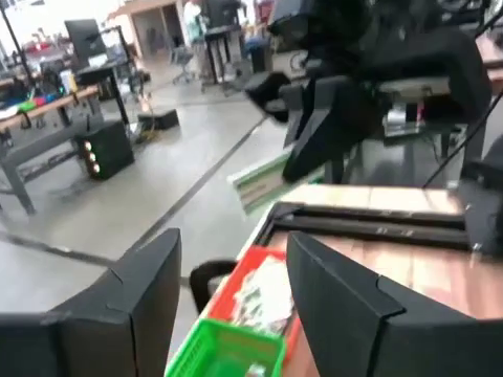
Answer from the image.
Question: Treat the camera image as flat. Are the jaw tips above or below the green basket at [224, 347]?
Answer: above

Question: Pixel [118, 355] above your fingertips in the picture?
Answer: no

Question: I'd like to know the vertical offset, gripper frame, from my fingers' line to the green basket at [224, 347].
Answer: down by 0.271 metres

